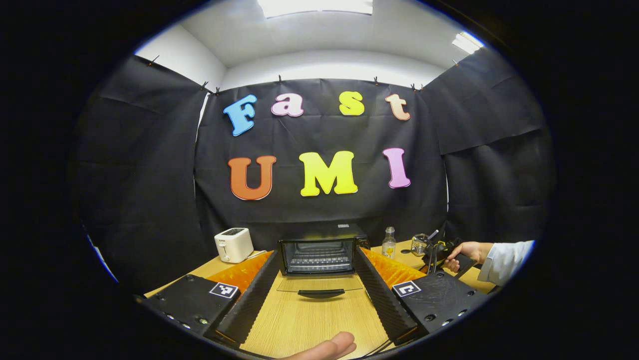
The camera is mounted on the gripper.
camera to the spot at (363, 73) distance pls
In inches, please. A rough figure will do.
about 39 in
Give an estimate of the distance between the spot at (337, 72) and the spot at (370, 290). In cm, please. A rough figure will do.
about 145 cm
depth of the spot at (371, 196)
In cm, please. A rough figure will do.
about 88 cm
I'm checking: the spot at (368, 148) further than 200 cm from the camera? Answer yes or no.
no
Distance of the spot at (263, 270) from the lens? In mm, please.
about 100 mm
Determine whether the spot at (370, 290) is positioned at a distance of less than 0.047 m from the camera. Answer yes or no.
no
